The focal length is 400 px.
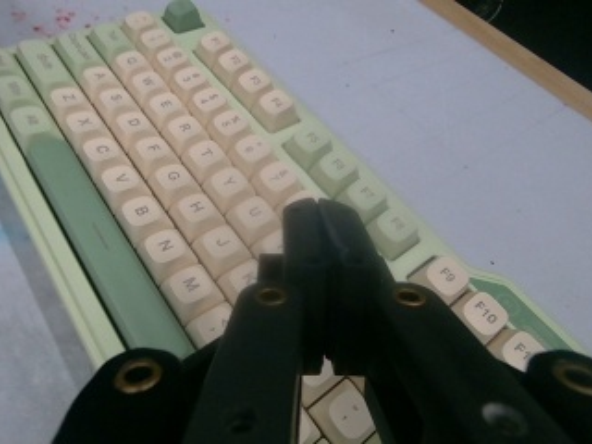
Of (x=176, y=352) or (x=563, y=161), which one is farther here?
(x=563, y=161)

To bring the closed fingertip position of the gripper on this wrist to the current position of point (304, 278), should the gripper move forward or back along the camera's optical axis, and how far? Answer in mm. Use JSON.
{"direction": "back", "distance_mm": 34}

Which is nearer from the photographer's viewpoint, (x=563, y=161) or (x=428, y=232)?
(x=428, y=232)

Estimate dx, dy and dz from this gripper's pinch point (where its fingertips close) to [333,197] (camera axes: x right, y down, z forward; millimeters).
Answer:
(12, -18, 70)

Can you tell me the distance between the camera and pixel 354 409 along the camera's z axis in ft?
0.423

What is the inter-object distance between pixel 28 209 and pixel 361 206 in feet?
0.446

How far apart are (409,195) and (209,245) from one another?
0.132m

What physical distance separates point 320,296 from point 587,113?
1.258ft

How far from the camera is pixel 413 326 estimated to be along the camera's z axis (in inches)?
2.59

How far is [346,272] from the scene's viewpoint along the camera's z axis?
7.7 centimetres

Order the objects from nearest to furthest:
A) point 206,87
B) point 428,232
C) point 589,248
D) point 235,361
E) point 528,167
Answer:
point 235,361 < point 428,232 < point 206,87 < point 589,248 < point 528,167

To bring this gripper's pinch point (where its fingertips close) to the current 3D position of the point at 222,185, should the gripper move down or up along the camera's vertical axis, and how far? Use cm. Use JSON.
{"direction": "up", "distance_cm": 2.2}

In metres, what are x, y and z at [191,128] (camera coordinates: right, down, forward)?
(-0.049, -0.044, 0.186)

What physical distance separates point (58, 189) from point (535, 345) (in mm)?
190

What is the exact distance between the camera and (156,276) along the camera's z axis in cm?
14.6

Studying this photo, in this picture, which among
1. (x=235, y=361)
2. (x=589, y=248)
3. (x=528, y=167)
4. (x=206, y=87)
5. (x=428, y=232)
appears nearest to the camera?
(x=235, y=361)

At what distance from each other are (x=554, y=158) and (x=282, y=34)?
0.723 feet

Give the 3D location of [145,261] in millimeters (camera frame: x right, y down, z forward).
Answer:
(-57, 15, 149)

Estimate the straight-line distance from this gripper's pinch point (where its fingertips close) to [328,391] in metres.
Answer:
0.053

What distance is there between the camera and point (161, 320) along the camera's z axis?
5.32 inches

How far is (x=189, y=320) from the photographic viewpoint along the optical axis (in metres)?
0.138

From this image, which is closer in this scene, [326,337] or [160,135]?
[326,337]

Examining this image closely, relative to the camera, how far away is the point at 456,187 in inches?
9.85

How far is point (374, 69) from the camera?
0.310 m

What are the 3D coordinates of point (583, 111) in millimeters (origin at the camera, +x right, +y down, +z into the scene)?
(248, -95, 351)

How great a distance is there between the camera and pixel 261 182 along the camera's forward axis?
0.573ft

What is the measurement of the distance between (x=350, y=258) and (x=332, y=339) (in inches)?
0.65
